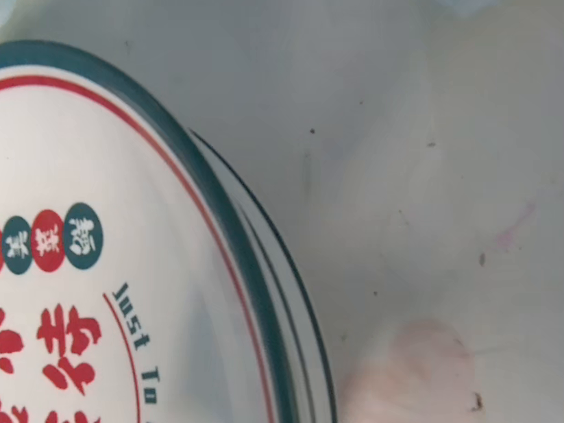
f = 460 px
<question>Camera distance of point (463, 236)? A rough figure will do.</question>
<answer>approx. 5 inches</answer>
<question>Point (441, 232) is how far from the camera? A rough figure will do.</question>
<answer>approx. 5 inches</answer>
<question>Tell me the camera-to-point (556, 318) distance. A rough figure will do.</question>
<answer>approx. 5 inches</answer>
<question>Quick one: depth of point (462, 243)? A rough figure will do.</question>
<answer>approx. 5 inches</answer>
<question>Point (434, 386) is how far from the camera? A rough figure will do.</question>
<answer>approx. 5 inches</answer>
